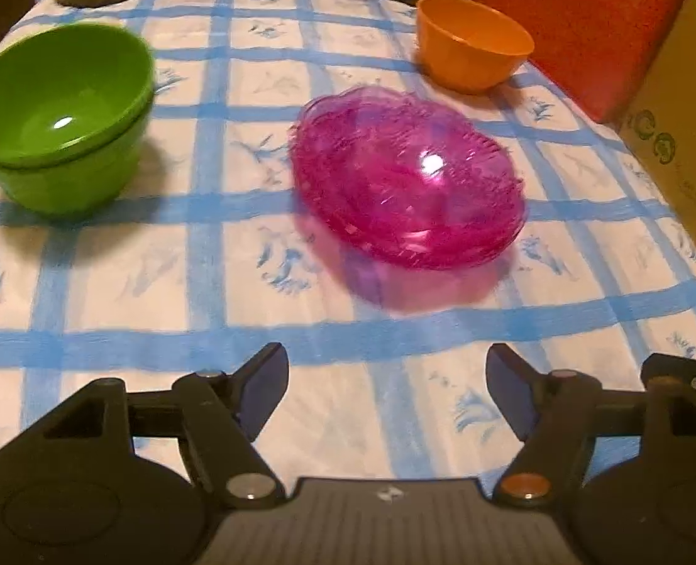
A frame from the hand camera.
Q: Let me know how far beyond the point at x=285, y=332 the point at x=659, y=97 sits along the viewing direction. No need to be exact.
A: ~0.17 meters
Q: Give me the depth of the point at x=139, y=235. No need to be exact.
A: ~0.31 meters
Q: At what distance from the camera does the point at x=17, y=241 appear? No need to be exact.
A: ~0.28 meters
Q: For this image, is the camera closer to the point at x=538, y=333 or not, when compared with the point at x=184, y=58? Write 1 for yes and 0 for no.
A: 1
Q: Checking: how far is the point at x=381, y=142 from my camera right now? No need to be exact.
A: ~0.39 meters
